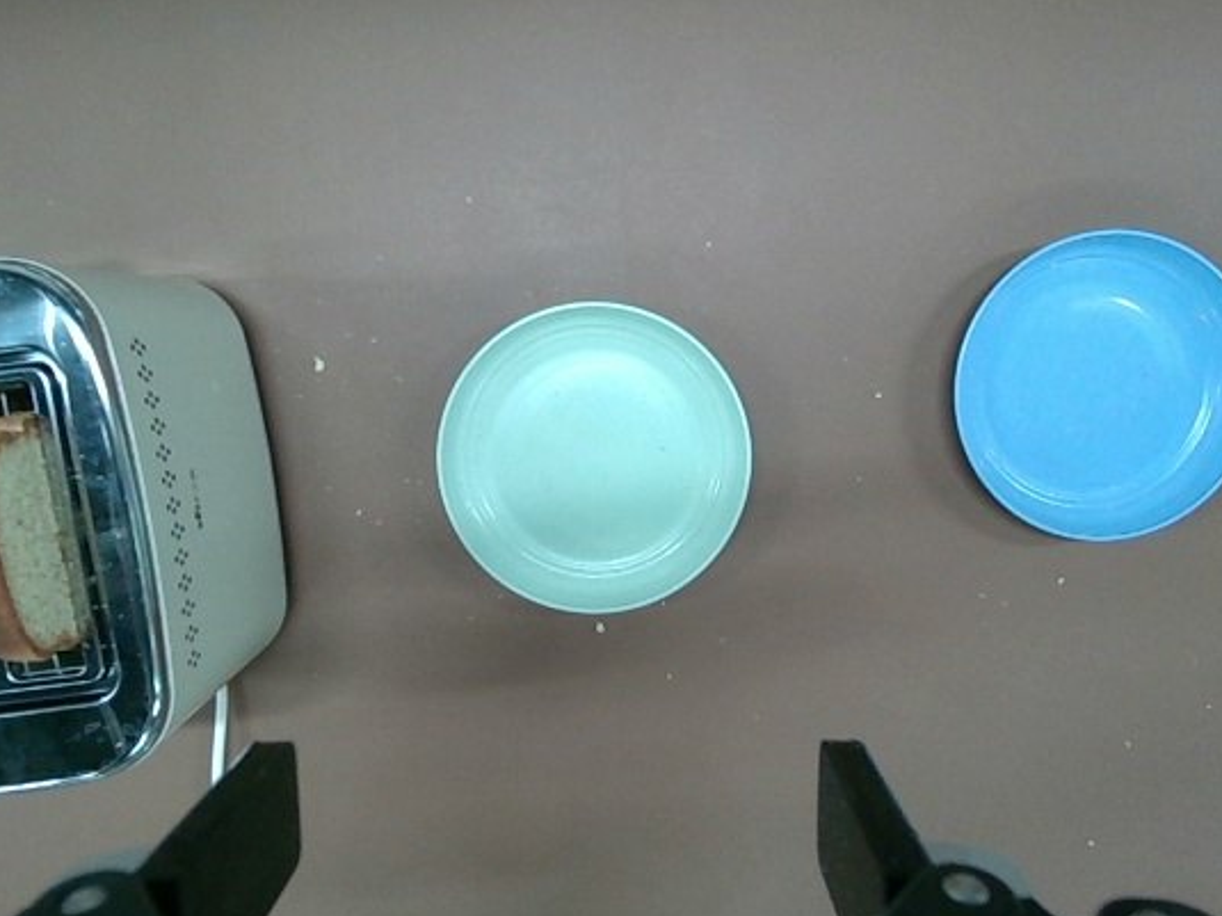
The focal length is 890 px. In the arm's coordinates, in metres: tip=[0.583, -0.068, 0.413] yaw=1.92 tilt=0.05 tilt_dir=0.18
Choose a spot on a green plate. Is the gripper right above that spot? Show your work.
Green plate: pixel (592, 437)
Going straight down, the gripper lands at: (606, 436)
Error right in the picture ~ -0.009 m
Error up in the picture ~ 0.000 m
Picture right, in the arm's axes = (cos(yaw), sin(yaw)) = (cos(1.92), sin(1.92)) = (-0.342, 0.940)
Picture up, in the arm's axes = (-sin(yaw), cos(yaw)) = (-0.940, -0.342)
Move = error right * picture right + error up * picture up = -0.009 * (-0.342, 0.940) + 0.000 * (-0.940, -0.342) = (0.003, -0.008) m
Target = tip + move = (0.583, -0.068) + (0.003, -0.008) = (0.586, -0.076) m
Length of the move = sqrt(0.003**2 + (-0.008)**2) = 0.009 m
Lined up (within 0.02 m)? 0.009 < 0.02, so yes
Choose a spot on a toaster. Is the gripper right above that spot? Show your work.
Toaster: pixel (135, 368)
Going straight down, the gripper lands at: (606, 436)
Error right in the picture ~ -0.222 m
Error up in the picture ~ 0.059 m
Picture right, in the arm's axes = (cos(yaw), sin(yaw)) = (cos(1.92), sin(1.92)) = (-0.342, 0.940)
Picture up, in the arm's axes = (-sin(yaw), cos(yaw)) = (-0.940, -0.342)
Move = error right * picture right + error up * picture up = -0.222 * (-0.342, 0.940) + 0.059 * (-0.940, -0.342) = (0.020, -0.229) m
Target = tip + move = (0.583, -0.068) + (0.020, -0.229) = (0.603, -0.297) m
Length of the move = sqrt(0.020**2 + (-0.229)**2) = 0.230 m
Lined up (within 0.02 m)? 0.230 >= 0.02, so no
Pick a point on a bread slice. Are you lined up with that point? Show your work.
Bread slice: pixel (7, 508)
Going straight down, the gripper lands at: (606, 436)
Error right in the picture ~ -0.248 m
Error up in the picture ~ 0.005 m (as if seen from straight overhead; perspective puts the point's pixel below the landing spot)
Picture right, in the arm's axes = (cos(yaw), sin(yaw)) = (cos(1.92), sin(1.92)) = (-0.342, 0.940)
Picture up, in the arm's axes = (-sin(yaw), cos(yaw)) = (-0.940, -0.342)
Move = error right * picture right + error up * picture up = -0.248 * (-0.342, 0.940) + 0.005 * (-0.940, -0.342) = (0.080, -0.235) m
Target = tip + move = (0.583, -0.068) + (0.080, -0.235) = (0.663, -0.303) m
Length of the move = sqrt(0.080**2 + (-0.235)**2) = 0.248 m
Lined up (within 0.02 m)? 0.248 >= 0.02, so no
